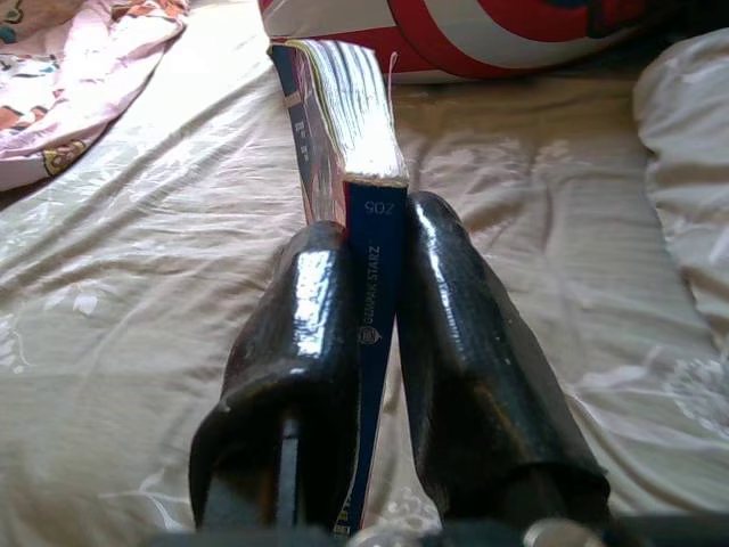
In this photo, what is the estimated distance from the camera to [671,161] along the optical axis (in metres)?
0.438

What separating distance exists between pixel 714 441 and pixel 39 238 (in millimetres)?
723

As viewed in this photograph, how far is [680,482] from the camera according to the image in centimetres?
28.8

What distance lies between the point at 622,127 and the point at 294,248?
0.630 m

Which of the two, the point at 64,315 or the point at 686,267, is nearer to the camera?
the point at 686,267

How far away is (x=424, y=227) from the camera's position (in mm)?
79

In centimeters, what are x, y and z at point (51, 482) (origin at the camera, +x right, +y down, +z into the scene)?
(-24.4, 16.8, 35.7)

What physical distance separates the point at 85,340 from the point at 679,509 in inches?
20.09

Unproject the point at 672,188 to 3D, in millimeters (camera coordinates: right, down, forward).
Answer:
(298, -78, 430)

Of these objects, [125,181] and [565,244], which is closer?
[565,244]

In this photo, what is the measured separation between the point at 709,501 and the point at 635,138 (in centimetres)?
42.8

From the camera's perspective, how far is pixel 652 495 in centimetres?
28.8

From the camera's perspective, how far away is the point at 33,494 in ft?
1.167

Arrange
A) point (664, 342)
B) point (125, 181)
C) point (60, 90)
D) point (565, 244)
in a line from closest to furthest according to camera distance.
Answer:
1. point (664, 342)
2. point (565, 244)
3. point (125, 181)
4. point (60, 90)

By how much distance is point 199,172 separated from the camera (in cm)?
64.6

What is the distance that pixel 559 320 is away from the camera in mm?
392

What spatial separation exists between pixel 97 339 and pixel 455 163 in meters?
0.456

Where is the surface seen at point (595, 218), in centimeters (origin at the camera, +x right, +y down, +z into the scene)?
(24.9, -5.5, 48.1)

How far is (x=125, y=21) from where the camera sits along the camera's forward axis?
1016mm

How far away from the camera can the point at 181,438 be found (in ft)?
1.203

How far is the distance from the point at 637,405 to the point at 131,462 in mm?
388

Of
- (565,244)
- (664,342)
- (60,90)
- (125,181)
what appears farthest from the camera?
(60,90)

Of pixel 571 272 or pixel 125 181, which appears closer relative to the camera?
pixel 571 272
